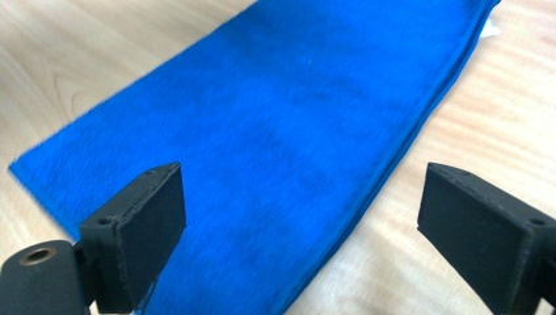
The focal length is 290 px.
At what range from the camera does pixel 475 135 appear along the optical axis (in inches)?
6.08

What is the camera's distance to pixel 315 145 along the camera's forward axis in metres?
0.154

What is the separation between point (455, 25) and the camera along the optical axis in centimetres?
19.3

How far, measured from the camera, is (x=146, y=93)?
0.179 m

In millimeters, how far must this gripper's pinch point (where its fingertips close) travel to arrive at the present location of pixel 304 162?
37

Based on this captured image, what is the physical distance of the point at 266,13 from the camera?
0.713ft

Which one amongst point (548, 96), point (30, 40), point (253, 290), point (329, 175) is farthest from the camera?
point (30, 40)

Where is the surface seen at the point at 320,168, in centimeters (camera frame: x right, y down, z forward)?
(2.2, 0.6, 14.6)

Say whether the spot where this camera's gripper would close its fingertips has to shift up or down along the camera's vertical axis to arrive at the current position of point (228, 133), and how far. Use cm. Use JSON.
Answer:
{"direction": "up", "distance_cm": 2.0}

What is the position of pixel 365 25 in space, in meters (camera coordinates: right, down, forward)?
(0.063, -0.095, 0.204)

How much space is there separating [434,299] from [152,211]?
11.2cm

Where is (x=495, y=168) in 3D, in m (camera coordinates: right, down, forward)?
(0.110, 0.006, 0.143)

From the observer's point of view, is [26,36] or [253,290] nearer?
[253,290]

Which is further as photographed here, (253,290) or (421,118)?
(421,118)

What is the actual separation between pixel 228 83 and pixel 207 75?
0.054ft

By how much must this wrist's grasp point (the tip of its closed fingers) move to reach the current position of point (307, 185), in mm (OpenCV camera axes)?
(6, 8, 29)

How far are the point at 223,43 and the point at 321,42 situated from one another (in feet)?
0.225

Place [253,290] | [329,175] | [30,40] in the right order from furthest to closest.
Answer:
[30,40] → [329,175] → [253,290]

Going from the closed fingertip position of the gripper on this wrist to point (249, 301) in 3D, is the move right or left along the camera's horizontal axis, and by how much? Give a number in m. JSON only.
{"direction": "left", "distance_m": 0.020}

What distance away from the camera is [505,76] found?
17.7 centimetres

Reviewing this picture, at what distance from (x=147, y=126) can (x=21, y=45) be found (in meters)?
0.146

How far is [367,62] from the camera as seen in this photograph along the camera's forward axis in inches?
7.26

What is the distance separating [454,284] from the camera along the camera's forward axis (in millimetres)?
116

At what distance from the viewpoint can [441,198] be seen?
0.083 meters

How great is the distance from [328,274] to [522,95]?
0.159 meters

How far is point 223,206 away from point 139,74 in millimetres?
118

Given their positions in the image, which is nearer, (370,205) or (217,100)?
(370,205)
